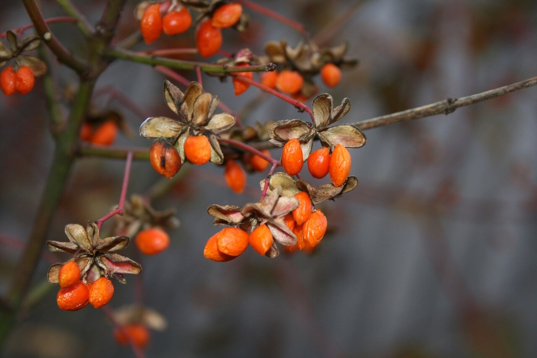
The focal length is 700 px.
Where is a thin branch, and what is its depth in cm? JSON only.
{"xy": [185, 63], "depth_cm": 12.4}
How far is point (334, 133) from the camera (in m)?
0.123
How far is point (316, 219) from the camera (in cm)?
11.8
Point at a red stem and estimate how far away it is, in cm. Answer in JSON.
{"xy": [276, 95], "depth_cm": 12.0}
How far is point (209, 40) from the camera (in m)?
0.137
